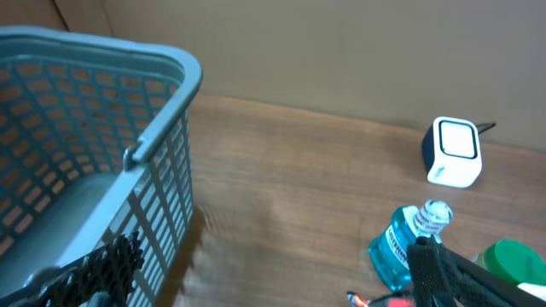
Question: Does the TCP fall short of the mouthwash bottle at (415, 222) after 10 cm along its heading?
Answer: Yes

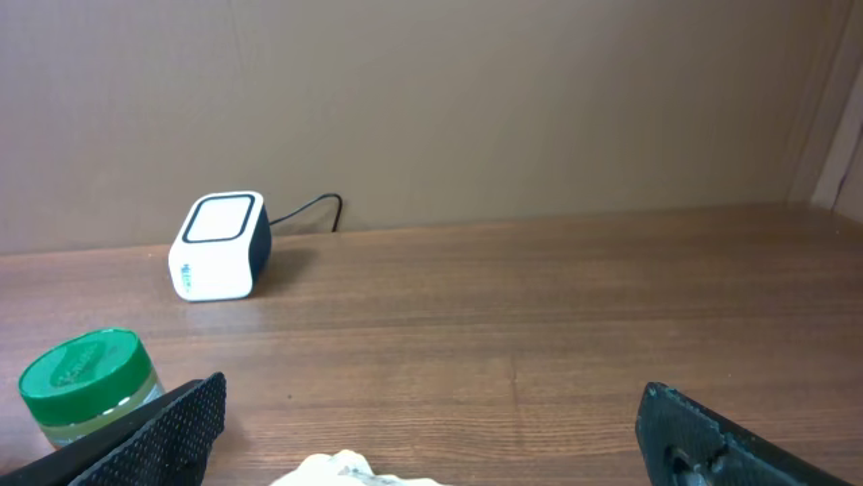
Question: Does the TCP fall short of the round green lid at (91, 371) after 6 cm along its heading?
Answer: Yes

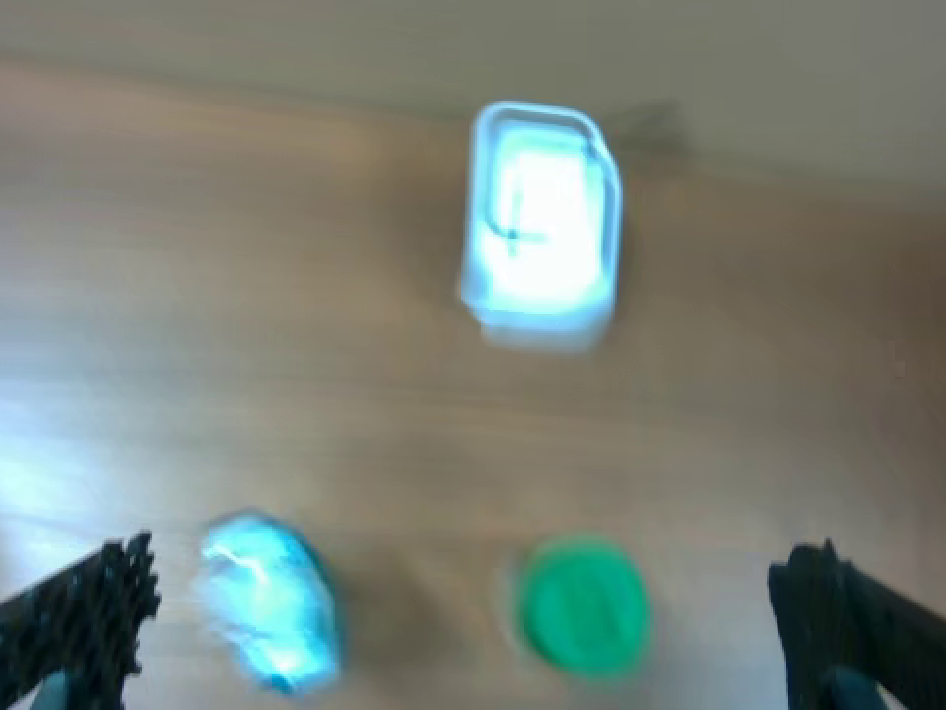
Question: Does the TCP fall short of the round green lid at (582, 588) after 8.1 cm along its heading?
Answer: Yes

